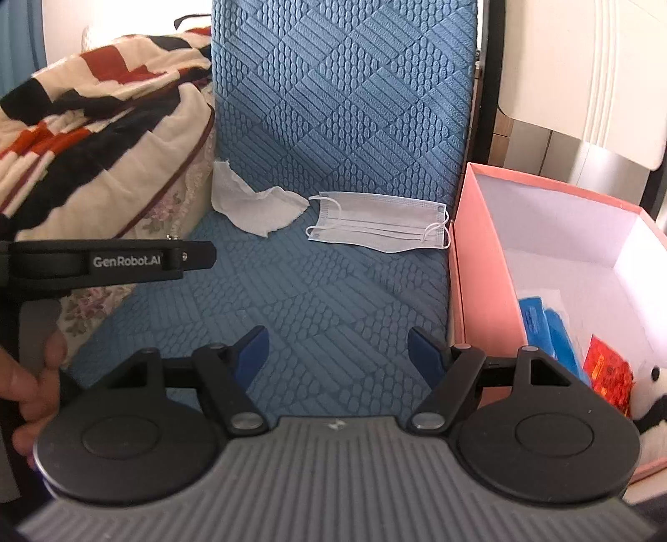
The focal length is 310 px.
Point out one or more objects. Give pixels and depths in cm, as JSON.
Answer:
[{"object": "pink box", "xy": [480, 267], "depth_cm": 24.1}]

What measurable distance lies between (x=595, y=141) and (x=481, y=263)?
0.261 m

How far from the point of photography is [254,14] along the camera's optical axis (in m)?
0.297

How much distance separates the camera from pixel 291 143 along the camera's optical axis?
0.402 meters

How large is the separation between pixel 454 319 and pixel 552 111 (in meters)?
0.275

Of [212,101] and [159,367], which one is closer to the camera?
[159,367]

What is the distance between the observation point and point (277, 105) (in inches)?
14.62

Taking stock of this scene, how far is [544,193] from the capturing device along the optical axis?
1.045ft

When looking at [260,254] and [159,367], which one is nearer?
[159,367]

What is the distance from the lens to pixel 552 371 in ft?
0.235

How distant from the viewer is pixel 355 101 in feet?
1.130

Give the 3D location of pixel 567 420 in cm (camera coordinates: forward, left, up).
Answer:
(4.7, -4.8, -3.5)

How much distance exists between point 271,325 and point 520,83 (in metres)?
0.382

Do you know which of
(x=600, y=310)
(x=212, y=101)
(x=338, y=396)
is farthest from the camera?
(x=212, y=101)

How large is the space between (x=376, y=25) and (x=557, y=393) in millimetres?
375

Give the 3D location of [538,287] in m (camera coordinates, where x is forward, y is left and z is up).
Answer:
(0.331, -0.242, -0.035)

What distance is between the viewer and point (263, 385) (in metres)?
0.236

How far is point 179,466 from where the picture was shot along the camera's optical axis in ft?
0.130
